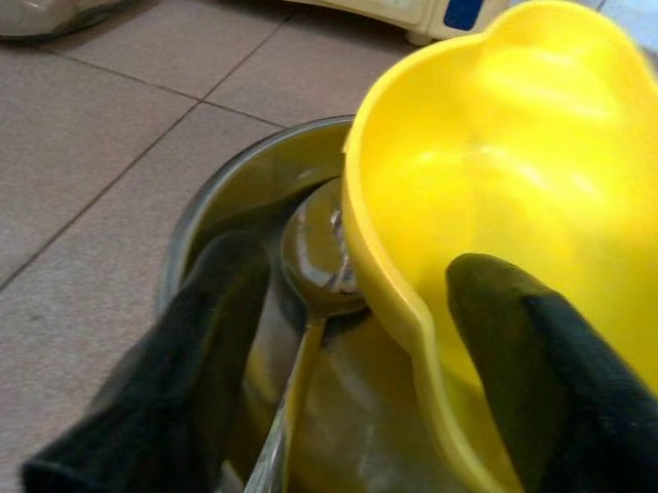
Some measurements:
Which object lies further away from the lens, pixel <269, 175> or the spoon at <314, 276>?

pixel <269, 175>

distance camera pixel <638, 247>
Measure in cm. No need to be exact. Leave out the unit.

13

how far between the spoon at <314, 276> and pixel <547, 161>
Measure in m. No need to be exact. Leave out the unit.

0.09

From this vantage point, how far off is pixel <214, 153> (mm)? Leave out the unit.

197

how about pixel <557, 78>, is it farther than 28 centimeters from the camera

no

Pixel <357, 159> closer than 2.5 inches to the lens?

no

